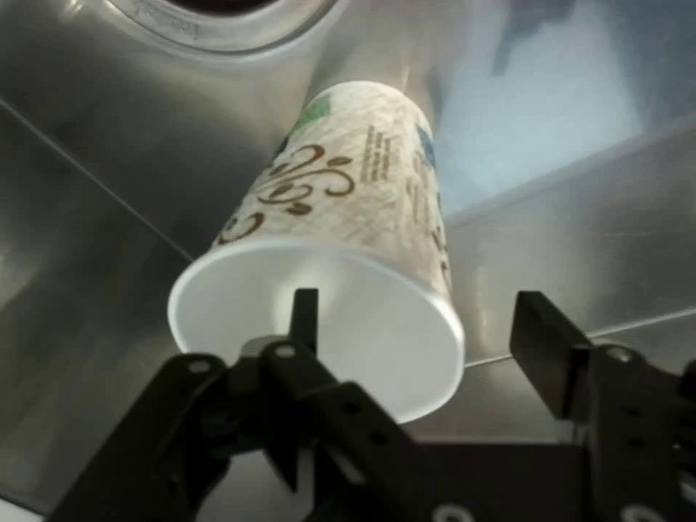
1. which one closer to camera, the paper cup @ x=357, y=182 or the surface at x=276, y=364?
Going with the surface at x=276, y=364.
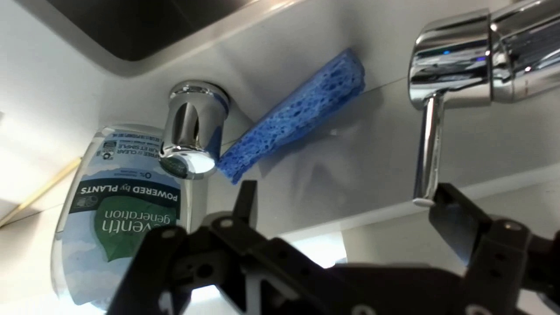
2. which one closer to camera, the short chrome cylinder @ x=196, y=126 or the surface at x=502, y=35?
Going with the surface at x=502, y=35.
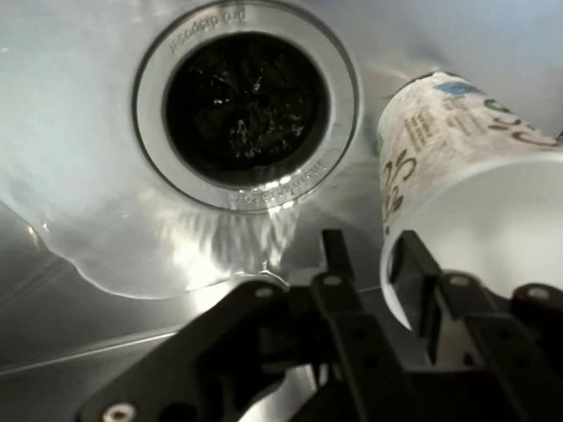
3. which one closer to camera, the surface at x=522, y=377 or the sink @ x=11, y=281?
Going with the surface at x=522, y=377.
